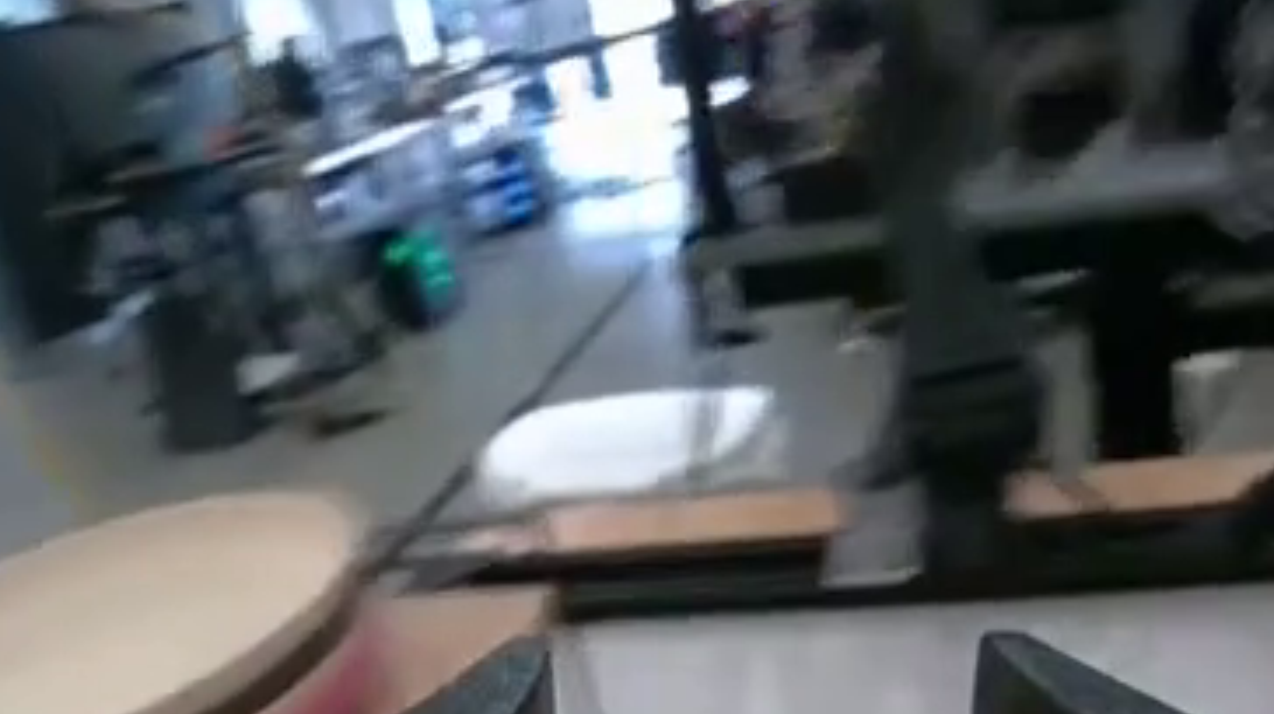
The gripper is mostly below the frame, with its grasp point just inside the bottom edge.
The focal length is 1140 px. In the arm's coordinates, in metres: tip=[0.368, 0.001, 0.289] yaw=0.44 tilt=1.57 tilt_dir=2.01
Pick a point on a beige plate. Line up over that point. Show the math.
Beige plate: at (40, 670)
Going straight down, the gripper lands: below the picture
Error right in the picture ≈ -0.255 m
Error up in the picture ≈ 0.263 m
Picture right, in the arm's axes = (cos(yaw), sin(yaw)) = (cos(0.44), sin(0.44)) = (0.905, 0.426)
Picture up, in the arm's axes = (-sin(yaw), cos(yaw)) = (-0.426, 0.905)
Move = error right · picture right + error up · picture up = -0.255 · (0.905, 0.426) + 0.263 · (-0.426, 0.905) = (-0.343, 0.129) m
Target = tip + move = (0.368, 0.001) + (-0.343, 0.129) = (0.025, 0.130) m
Length of the move = √((-0.343)² + 0.129²) = 0.366 m
Lined up already (within 0.02 m)? 0.366 ≥ 0.02, so no
